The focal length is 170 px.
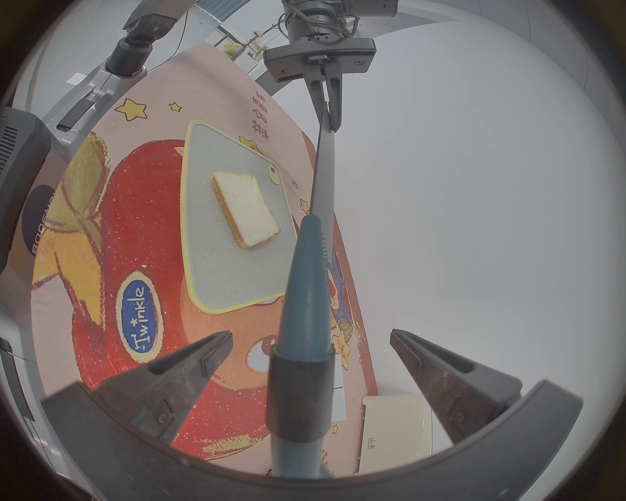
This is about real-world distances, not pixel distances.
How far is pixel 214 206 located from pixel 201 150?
85mm

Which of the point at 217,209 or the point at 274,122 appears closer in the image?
the point at 217,209

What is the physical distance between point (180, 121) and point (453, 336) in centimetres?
70.6

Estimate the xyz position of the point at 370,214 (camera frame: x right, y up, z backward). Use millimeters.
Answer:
(185, 115, -523)

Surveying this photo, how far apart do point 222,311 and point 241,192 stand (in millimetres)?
144

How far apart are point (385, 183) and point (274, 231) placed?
45.1cm

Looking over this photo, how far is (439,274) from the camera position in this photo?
39.5 centimetres

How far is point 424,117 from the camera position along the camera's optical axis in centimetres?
46.7

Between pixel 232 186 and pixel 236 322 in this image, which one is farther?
pixel 232 186

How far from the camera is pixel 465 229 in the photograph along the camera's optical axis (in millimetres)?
373

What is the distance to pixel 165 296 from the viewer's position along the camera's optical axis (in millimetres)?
106

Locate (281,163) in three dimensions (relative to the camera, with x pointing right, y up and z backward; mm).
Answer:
(-71, 199, -359)

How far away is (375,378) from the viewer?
0.419 metres

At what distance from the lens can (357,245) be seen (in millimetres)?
527

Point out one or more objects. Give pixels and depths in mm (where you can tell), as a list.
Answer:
- cream toaster [394,434]
- dark-bladed knife [323,170]
- grey cutting board [214,273]: 150 mm

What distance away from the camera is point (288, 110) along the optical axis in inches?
33.87

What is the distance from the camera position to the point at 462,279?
0.359 meters

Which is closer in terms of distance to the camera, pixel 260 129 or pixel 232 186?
pixel 232 186
